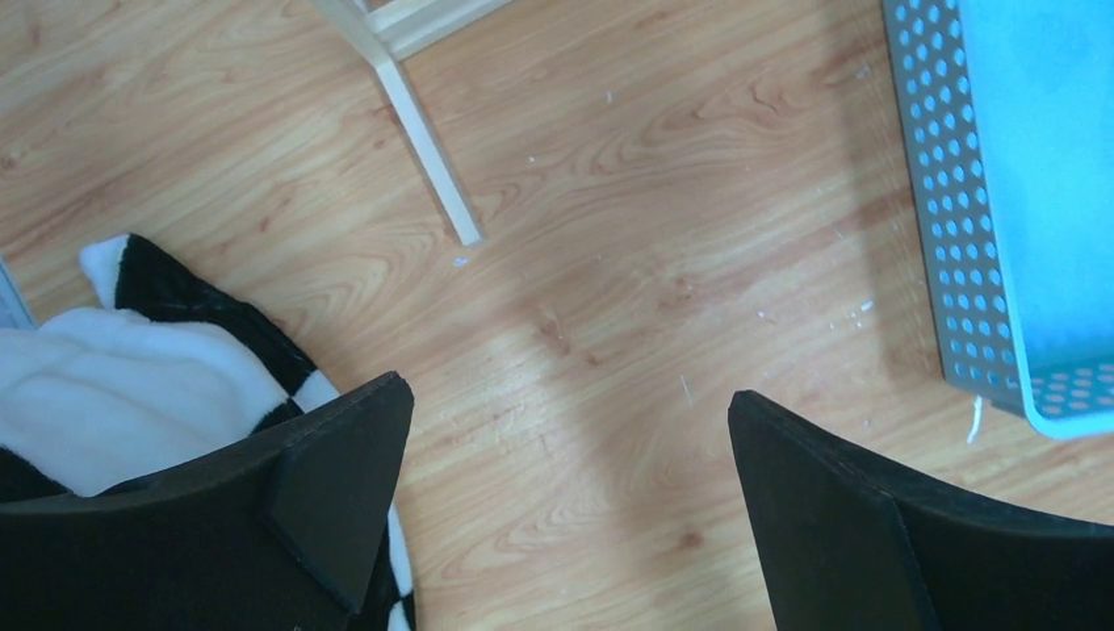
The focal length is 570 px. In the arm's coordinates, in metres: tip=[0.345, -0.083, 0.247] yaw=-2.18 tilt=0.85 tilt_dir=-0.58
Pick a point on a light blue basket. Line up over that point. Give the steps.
Light blue basket: pixel (1004, 65)
Spot straight below the gripper: (581, 342)
Gap right in the picture ~ 0.269 m
Gap up in the picture ~ 0.184 m
Picture right, in the arm's axes = (cos(yaw), sin(yaw)) = (cos(-2.18), sin(-2.18)) = (-0.572, -0.820)
Picture up, in the arm's axes = (-sin(yaw), cos(yaw)) = (0.820, -0.572)
Move = gap right * picture right + gap up * picture up = 0.269 * (-0.572, -0.820) + 0.184 * (0.820, -0.572) = (-0.003, -0.326) m
Goal = tip + move = (0.345, -0.083) + (-0.003, -0.326) = (0.342, -0.409) m
Distance to move = sqrt((-0.003)**2 + (-0.326)**2) = 0.326 m
Already lined up (within 0.02 m)? 0.326 >= 0.02, so no
